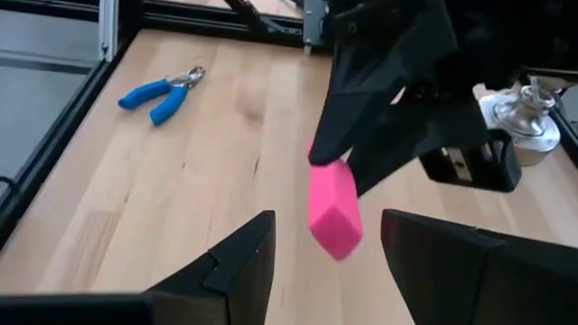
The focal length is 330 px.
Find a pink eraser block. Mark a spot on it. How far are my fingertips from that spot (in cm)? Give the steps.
Where the fingertips would meet: pixel (333, 225), depth: about 10.9 cm
Pink eraser block: pixel (333, 212), depth: about 11.2 cm
Ahead = object depth - fingertip depth = 11.2 - 10.9 = 0.3 cm
Right of the fingertips: about 0.0 cm
Down from the fingertips: about -0.4 cm
Straight-line distance = sqrt(ahead^2 + right^2 + down^2) = sqrt(0.3^2 + 0.0^2 + (-0.4)^2) = 0.5 cm
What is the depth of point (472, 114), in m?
0.157
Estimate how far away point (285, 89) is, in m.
0.521
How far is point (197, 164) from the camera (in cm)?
40.6
